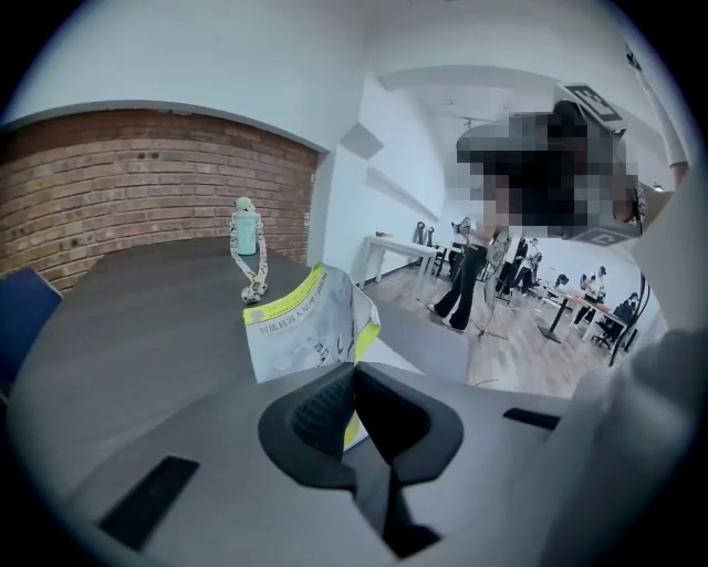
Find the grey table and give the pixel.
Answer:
(133, 332)

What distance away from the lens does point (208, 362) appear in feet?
0.585

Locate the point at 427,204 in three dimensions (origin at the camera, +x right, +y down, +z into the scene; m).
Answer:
(1.680, -1.727, 3.483)

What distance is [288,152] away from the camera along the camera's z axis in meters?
1.034

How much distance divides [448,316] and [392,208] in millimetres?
1911

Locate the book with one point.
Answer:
(304,328)

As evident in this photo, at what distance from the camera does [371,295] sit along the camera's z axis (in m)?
2.482

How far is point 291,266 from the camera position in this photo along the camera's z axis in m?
0.608

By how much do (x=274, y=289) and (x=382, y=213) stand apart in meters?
2.370

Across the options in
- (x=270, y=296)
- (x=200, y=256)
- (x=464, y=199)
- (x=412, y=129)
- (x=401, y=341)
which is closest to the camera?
(x=401, y=341)

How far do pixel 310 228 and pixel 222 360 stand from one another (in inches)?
56.37

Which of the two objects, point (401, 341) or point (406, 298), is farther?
point (406, 298)

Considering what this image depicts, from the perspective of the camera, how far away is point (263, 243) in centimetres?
69.1

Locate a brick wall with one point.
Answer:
[145,165]

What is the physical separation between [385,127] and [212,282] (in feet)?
5.778

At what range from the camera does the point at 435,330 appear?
0.366m

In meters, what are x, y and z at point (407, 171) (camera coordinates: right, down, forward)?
(0.833, -1.692, 2.290)

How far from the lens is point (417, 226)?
4.112 meters

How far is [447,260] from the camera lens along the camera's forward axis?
4.992 m

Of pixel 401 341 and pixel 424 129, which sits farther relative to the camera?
pixel 424 129

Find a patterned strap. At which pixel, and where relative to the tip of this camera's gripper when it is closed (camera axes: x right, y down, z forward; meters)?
(261, 268), offset (-0.317, -0.091, 0.412)
